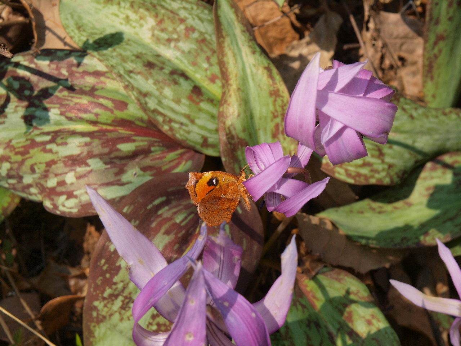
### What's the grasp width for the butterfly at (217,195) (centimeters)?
Roughly 2.7 centimetres

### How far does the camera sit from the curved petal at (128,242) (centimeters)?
Roughly 18.0 centimetres

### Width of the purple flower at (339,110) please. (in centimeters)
Roughly 3.8 centimetres

